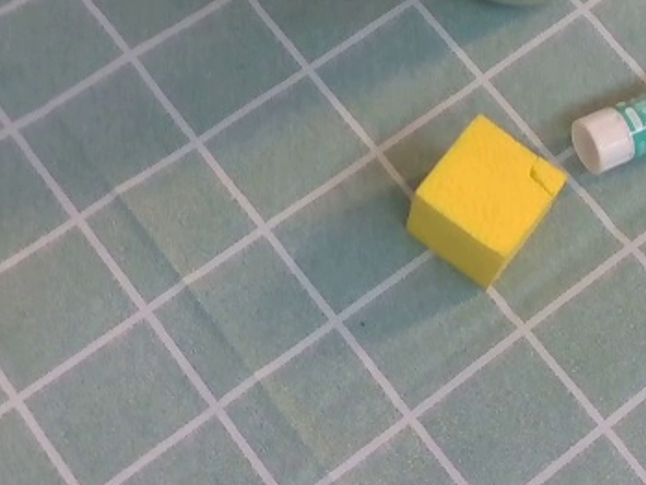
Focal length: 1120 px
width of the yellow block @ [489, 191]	36 millimeters
